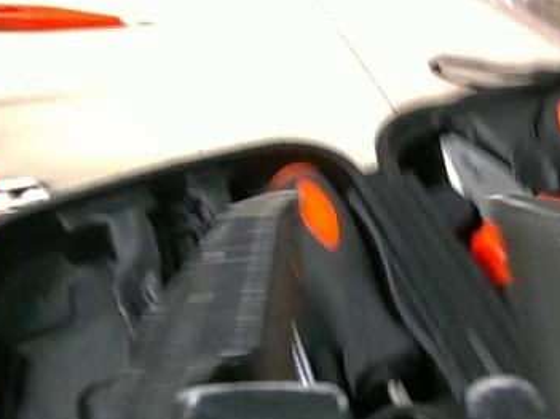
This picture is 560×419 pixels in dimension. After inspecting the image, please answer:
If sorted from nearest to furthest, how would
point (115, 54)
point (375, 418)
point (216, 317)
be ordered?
point (216, 317) → point (375, 418) → point (115, 54)

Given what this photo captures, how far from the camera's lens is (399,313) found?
0.599ft

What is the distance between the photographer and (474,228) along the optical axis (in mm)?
212

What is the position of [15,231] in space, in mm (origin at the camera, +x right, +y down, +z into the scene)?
(-86, 7, 218)

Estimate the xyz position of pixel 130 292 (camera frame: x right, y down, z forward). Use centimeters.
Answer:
(-4.7, 2.6, 20.8)

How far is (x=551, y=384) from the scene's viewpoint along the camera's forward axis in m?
0.07

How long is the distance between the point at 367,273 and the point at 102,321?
0.09 m

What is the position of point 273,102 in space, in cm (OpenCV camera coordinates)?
(-0.3, -5.5, 32.3)

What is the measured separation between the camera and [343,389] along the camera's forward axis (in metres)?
0.17

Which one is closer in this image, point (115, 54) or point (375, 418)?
point (375, 418)

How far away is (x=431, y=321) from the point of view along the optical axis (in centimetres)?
17.8

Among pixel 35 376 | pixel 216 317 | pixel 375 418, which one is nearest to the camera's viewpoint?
pixel 216 317

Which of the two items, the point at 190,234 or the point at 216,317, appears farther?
the point at 190,234

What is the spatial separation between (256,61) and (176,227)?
16.0cm

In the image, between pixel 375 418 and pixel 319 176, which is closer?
pixel 375 418

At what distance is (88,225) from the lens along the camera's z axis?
0.22 m

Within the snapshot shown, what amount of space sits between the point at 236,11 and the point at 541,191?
0.25 metres

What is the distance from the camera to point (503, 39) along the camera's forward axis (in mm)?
370

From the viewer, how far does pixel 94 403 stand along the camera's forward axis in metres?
0.19

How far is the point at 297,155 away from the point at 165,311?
0.528ft

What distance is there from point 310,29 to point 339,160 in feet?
0.59

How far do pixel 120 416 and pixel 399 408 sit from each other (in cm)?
10.4

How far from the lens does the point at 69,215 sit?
222mm
